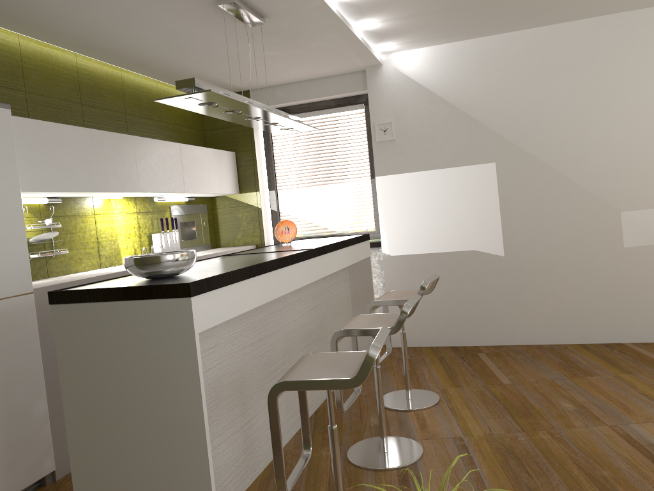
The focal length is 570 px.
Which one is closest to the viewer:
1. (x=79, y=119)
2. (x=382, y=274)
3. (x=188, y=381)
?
(x=188, y=381)

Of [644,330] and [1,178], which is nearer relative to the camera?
[1,178]

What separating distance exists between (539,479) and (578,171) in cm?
300

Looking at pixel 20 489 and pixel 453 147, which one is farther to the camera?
pixel 453 147

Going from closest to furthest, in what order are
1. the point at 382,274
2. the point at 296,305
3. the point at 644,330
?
the point at 296,305, the point at 644,330, the point at 382,274

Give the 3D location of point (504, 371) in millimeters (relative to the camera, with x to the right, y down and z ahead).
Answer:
(1367, 973, 4369)

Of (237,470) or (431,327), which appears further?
(431,327)

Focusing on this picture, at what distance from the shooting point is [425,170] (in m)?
5.23

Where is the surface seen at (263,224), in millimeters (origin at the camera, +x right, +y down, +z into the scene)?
(-660, -216, 5881)

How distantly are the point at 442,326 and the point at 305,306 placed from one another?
192 centimetres

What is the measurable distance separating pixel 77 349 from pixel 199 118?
4023 mm

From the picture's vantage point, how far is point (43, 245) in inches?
149

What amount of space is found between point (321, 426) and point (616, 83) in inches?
144

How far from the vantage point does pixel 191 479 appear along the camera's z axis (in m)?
2.17

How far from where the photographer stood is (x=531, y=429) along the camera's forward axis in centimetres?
324

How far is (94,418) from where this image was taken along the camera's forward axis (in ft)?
7.51

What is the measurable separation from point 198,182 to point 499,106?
276cm

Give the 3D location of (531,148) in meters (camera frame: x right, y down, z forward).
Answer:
(1.78, -0.85, 4.94)

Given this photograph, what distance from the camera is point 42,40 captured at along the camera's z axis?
378 centimetres

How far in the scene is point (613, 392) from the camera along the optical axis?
146 inches

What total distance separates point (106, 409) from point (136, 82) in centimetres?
343

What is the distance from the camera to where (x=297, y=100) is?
5.65m

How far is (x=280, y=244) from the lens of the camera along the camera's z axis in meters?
4.55
